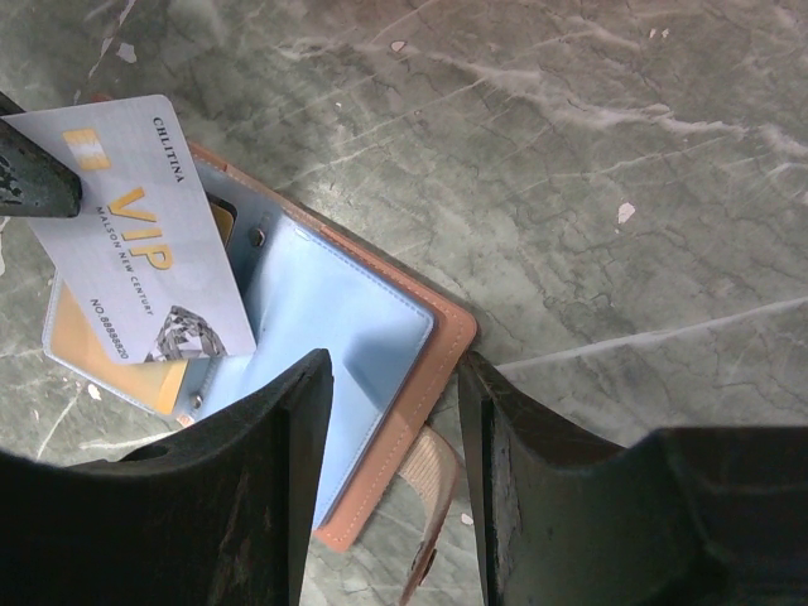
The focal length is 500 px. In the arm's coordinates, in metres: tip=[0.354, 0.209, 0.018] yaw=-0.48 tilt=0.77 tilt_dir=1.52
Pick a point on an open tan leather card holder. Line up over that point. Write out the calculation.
Open tan leather card holder: pixel (423, 366)
Going straight down, the gripper lands at: (403, 355)
Gap right in the picture: about 0.006 m
Gap up in the picture: about -0.003 m
Picture right, in the arm's axes = (cos(yaw), sin(yaw)) = (cos(-0.48), sin(-0.48)) = (0.887, -0.462)
Picture up, in the arm's axes = (-sin(yaw), cos(yaw)) = (0.462, 0.887)
Move = gap right * picture right + gap up * picture up = 0.006 * (0.887, -0.462) + (-0.003) * (0.462, 0.887) = (0.004, -0.005) m
Target = tip + move = (0.354, 0.209) + (0.004, -0.005) = (0.358, 0.204) m
Distance to move = sqrt(0.004^2 + (-0.005)^2) = 0.006 m
Lined up already (within 0.02 m)? 0.006 < 0.02, so yes
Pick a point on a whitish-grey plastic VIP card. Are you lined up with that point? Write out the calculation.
Whitish-grey plastic VIP card: pixel (138, 227)
Going straight down, the gripper lands at: (403, 355)
Gap right in the picture: about -0.076 m
Gap up in the picture: about 0.037 m
Picture right, in the arm's axes = (cos(yaw), sin(yaw)) = (cos(-0.48), sin(-0.48)) = (0.887, -0.462)
Picture up, in the arm's axes = (-sin(yaw), cos(yaw)) = (0.462, 0.887)
Move = gap right * picture right + gap up * picture up = -0.076 * (0.887, -0.462) + 0.037 * (0.462, 0.887) = (-0.050, 0.068) m
Target = tip + move = (0.354, 0.209) + (-0.050, 0.068) = (0.304, 0.277) m
Distance to move = sqrt((-0.050)^2 + 0.068^2) = 0.084 m
Lined up (within 0.02 m)? 0.084 >= 0.02, so no
